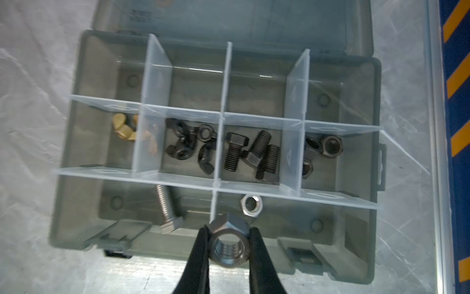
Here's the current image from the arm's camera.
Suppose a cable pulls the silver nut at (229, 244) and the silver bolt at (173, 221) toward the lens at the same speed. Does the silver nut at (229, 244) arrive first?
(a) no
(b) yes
(b)
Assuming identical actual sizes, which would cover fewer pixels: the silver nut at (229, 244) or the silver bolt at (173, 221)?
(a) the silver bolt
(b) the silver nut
(a)
